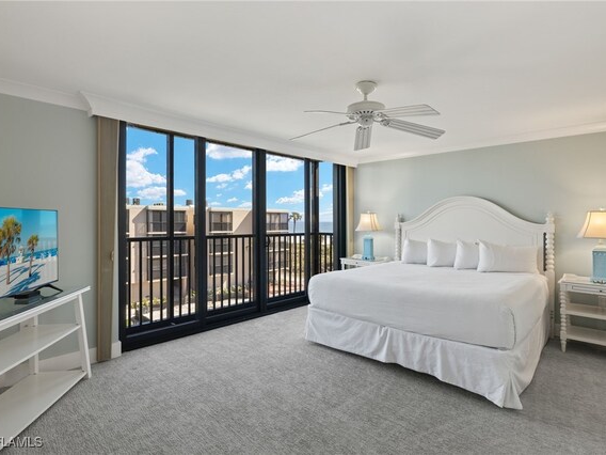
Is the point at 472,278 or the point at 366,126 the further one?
the point at 472,278

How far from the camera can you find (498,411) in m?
2.29

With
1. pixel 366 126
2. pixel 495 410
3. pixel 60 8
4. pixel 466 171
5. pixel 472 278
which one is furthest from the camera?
pixel 466 171

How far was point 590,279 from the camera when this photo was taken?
3398mm

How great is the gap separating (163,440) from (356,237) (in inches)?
177

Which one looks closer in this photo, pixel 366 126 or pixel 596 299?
pixel 366 126

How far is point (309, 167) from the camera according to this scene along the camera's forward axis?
5487mm

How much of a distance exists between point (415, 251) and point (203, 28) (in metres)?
3.67

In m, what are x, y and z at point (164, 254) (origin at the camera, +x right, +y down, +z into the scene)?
(-1.63, 0.32, 4.07)

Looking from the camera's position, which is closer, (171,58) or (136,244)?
(171,58)

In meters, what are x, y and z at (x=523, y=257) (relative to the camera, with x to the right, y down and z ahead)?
(2.49, 0.34, 3.79)

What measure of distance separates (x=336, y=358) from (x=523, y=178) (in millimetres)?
3195

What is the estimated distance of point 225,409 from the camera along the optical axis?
7.80 feet

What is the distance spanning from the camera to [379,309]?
3.05 meters

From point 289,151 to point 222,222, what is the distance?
139 cm

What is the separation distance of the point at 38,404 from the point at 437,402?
2.78 m

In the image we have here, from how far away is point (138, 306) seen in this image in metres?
3.95

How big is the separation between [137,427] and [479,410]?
2268 millimetres

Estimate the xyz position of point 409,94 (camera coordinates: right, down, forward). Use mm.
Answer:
(927, -1159, 2950)

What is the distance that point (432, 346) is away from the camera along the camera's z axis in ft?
8.91

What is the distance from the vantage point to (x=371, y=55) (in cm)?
227

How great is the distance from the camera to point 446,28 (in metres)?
1.95

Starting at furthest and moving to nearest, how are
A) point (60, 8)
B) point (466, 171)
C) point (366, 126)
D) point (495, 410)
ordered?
point (466, 171) > point (366, 126) > point (495, 410) > point (60, 8)
